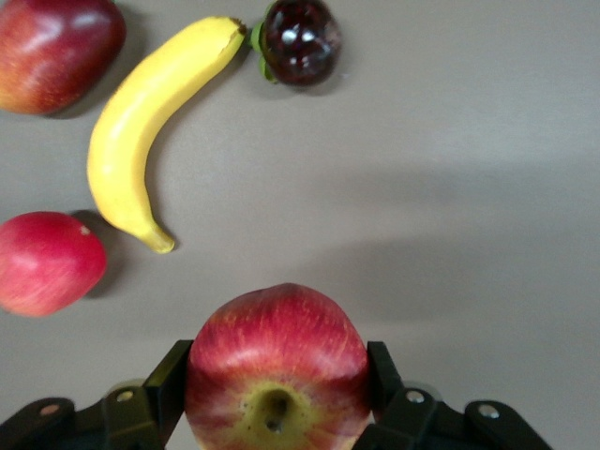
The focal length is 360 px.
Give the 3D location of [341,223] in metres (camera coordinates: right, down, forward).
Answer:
(0.033, -0.005, 0.312)

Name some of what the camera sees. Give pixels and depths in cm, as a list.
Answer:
- apple (277, 366): 12.3 cm
- banana (141, 131): 27.0 cm

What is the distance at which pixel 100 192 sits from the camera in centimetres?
27.5

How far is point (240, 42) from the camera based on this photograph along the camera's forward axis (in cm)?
27.2

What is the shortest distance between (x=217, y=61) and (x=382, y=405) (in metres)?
0.248

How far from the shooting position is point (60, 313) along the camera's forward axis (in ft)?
1.076

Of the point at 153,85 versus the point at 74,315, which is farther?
the point at 74,315

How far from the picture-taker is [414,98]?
0.967ft

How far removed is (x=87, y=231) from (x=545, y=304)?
15.52 inches

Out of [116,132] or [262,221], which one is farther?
[262,221]

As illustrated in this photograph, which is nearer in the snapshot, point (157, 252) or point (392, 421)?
point (392, 421)

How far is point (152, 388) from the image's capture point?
0.118 m

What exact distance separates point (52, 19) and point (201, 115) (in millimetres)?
111

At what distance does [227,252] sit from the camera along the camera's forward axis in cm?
31.7

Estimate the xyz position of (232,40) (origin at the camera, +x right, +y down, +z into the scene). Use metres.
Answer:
(-0.051, -0.138, 0.264)

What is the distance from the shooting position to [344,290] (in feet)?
1.057

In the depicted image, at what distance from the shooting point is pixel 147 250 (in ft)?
1.042

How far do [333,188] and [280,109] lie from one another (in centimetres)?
7.8
